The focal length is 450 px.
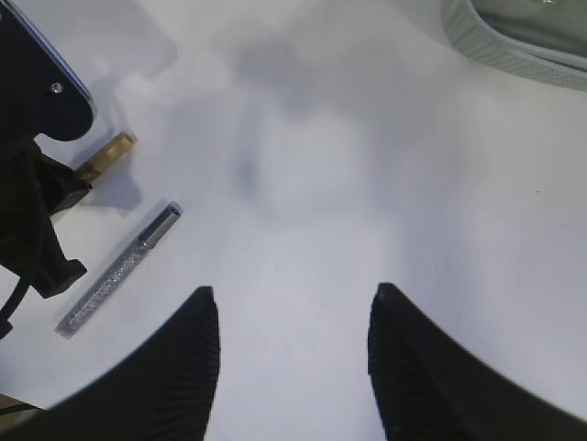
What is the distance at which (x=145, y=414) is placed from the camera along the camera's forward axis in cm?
6.6

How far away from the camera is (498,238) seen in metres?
0.33

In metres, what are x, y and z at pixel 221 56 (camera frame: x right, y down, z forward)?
(-0.054, -0.106, 0.328)

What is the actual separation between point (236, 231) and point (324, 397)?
14.3 centimetres

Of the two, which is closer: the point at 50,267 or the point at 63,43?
the point at 50,267

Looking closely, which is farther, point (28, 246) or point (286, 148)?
point (286, 148)

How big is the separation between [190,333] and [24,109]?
0.17m

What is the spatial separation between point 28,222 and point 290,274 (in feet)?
0.57

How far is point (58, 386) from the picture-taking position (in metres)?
0.36

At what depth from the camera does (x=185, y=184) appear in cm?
33.8

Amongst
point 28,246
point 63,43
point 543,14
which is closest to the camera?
point 28,246

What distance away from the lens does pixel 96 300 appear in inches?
13.37

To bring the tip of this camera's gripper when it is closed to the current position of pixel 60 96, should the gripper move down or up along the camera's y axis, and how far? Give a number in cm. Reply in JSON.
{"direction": "up", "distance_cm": 7.4}

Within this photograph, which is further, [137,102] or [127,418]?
[137,102]

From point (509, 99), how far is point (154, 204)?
10.53 inches

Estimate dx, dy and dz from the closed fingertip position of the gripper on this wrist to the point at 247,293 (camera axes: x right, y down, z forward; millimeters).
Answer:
(-36, 43, 221)

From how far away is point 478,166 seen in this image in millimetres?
323

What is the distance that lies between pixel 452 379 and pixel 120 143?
12.23 inches

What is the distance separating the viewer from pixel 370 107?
0.32 metres

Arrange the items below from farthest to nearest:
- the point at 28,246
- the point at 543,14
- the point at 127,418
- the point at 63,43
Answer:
1. the point at 63,43
2. the point at 543,14
3. the point at 28,246
4. the point at 127,418

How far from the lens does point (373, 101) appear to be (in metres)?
0.32

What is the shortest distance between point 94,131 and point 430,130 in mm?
247

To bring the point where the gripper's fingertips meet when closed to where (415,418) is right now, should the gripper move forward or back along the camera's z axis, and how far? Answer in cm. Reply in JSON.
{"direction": "back", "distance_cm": 3.7}

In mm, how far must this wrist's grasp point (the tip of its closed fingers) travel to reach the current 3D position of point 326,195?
214

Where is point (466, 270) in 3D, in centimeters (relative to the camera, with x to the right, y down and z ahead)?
(12.4, 4.9, 32.9)

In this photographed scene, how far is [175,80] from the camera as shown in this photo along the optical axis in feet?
1.09

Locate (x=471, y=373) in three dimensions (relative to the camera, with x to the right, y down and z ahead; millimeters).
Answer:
(30, 29, 77)
